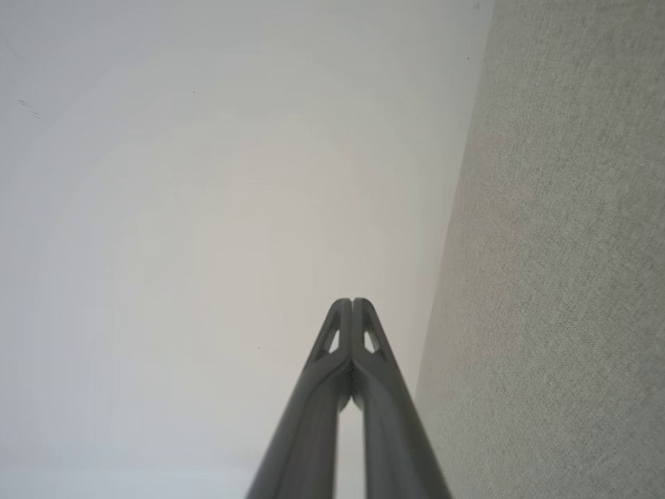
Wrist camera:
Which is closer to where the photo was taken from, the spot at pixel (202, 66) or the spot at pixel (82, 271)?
the spot at pixel (202, 66)

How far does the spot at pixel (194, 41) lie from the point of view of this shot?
47.5 cm

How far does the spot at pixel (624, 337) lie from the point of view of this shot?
14.3 cm

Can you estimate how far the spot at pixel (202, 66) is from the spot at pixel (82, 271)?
40.6 cm

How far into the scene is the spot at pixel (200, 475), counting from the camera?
85.1 cm

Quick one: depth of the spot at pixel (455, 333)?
36.0 cm

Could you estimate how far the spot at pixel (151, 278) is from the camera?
62.5 cm

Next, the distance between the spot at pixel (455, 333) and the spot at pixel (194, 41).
50.8 cm

